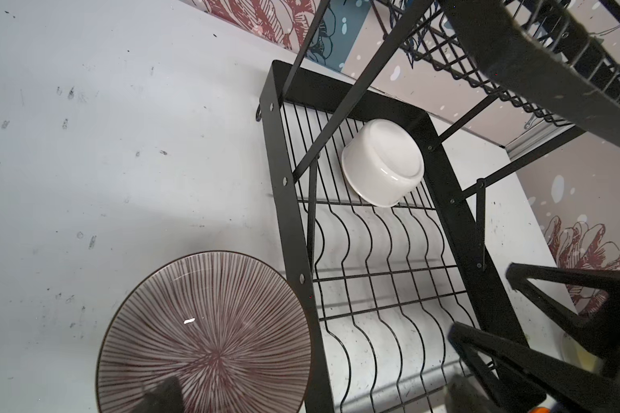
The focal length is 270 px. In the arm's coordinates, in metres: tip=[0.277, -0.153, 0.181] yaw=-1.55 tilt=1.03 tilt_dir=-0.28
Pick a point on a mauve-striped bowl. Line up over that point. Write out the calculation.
Mauve-striped bowl: at (205, 356)
Going straight down, the gripper lands at: (235, 390)
Error right in the picture ≈ -0.022 m
Error up in the picture ≈ 0.020 m
Picture right, in the arm's axes = (cos(yaw), sin(yaw)) = (cos(-1.55), sin(-1.55)) = (0.021, -1.000)
Picture up, in the arm's axes = (-sin(yaw), cos(yaw)) = (1.000, 0.021)
Move = error right × picture right + error up × picture up = -0.022 × (0.021, -1.000) + 0.020 × (1.000, 0.021) = (0.020, 0.022) m
Goal = tip + move = (0.277, -0.153) + (0.020, 0.022) = (0.297, -0.131) m
Length of the move = √(0.020² + 0.022²) = 0.030 m
Lined up before the move (within 0.02 m)? 0.030 ≥ 0.02, so no
